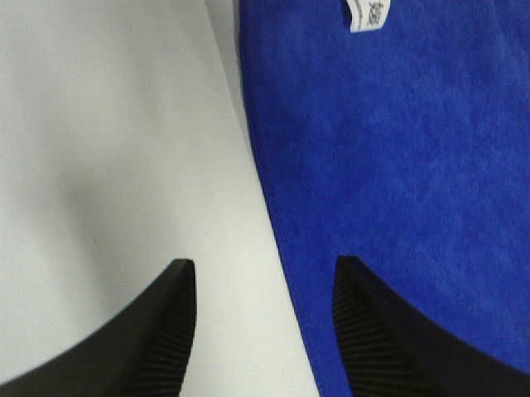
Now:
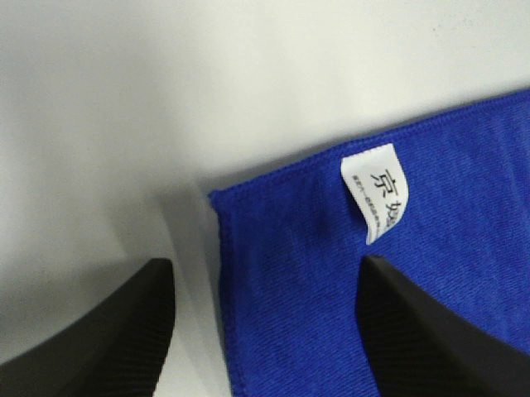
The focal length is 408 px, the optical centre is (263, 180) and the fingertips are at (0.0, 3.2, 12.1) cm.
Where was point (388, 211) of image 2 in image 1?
[371, 8]
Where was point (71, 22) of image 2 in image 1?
out of view
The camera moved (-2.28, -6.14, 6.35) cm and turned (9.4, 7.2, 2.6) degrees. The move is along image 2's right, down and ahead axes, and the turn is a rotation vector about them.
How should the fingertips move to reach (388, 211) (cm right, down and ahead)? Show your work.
Match in image 1: (371, 8)
Lens distortion: small
Corrected for the turn = (371, 8) rotated by (-9.4, -7.2, -2.6) degrees = (308, 82)
Shift in y = 82 - 211 = -129 px
Pixels from centre = 82 - 180 = -98 px
Depth = (focal length × move down - pixels from centre × move ahead) / shift = (408 × (-6.14) - (-98) × 6.35) / (-129) = (-2505.12 - (-622.3)) / (-129) = -1882.82 / (-129) = 14.6 cm
Right of the camera = (x - centre x) × depth / focal length = (388 - 263) × 14.6 / 408 = 4.5 cm
Down from the camera = (y - centre y) × depth / focal length = (211 - 180) × 14.6 / 408 = 1.1 cm
From the fingertips = (right, down, depth) - fingertips = (4.5, 1.1, 14.6) - (0.0, 3.2, 12.1) = (4.5, -2.1, 2.5) cm
Between the fingers? no
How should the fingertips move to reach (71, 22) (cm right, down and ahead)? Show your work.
Match in image 1: out of view, so can't triangulate
Depth by eye ≈ 11.6 cm
Right of the camera = (x - centre x) × depth / focal length = (71 - 263) × 11.6 / 408 = -5.5 cm
Down from the camera = (y - centre y) × depth / focal length = (22 - 180) × 11.6 / 408 = -4.5 cm
From the fingertips = (right, down, depth) - fingertips = (-5.5, -4.5, 11.6) - (0.0, 3.2, 12.1) = (-5.5, -7.7, -0.5) cm
Between the fingers? no
